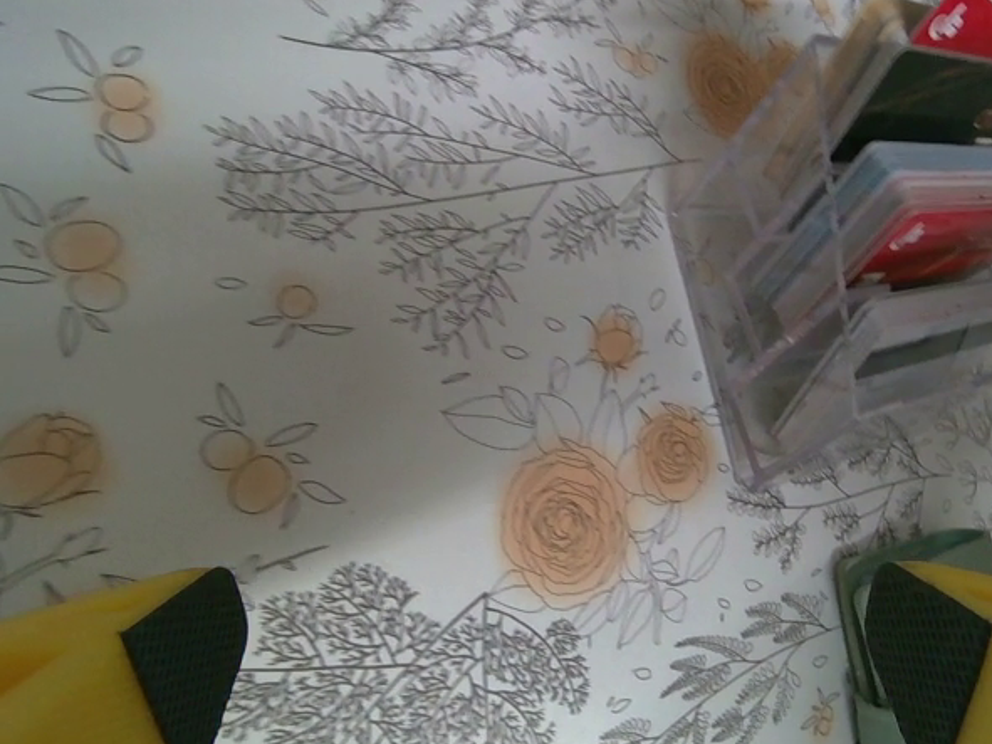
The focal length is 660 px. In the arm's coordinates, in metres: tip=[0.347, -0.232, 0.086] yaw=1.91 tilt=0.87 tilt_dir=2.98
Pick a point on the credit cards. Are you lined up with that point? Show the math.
Credit cards: pixel (939, 232)
Going straight down, the gripper lands at: (408, 578)
Gap right in the image ≈ 0.126 m
Gap up in the image ≈ 0.088 m
Image right, in the arm's axes = (cos(yaw), sin(yaw)) = (cos(1.91), sin(1.91)) = (-0.333, 0.943)
Image up, in the arm's axes = (-sin(yaw), cos(yaw)) = (-0.943, -0.333)
Move = gap right × image right + gap up × image up = 0.126 × (-0.333, 0.943) + 0.088 × (-0.943, -0.333) = (-0.125, 0.090) m
Target = tip + move = (0.347, -0.232) + (-0.125, 0.090) = (0.222, -0.142) m
Length of the move = √((-0.125)² + 0.090²) = 0.154 m
Lined up (within 0.02 m)? 0.154 ≥ 0.02, so no
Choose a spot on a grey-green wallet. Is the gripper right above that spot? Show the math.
Grey-green wallet: pixel (954, 550)
Going straight down, the gripper lands at: (408, 578)
Gap right in the image ≈ 0.191 m
Gap up in the image ≈ 0.003 m
Image right, in the arm's axes = (cos(yaw), sin(yaw)) = (cos(1.91), sin(1.91)) = (-0.333, 0.943)
Image up, in the arm's axes = (-sin(yaw), cos(yaw)) = (-0.943, -0.333)
Move = gap right × image right + gap up × image up = 0.191 × (-0.333, 0.943) + 0.003 × (-0.943, -0.333) = (-0.066, 0.179) m
Target = tip + move = (0.347, -0.232) + (-0.066, 0.179) = (0.281, -0.053) m
Length of the move = √((-0.066)² + 0.179²) = 0.191 m
Lined up (within 0.02 m)? 0.191 ≥ 0.02, so no
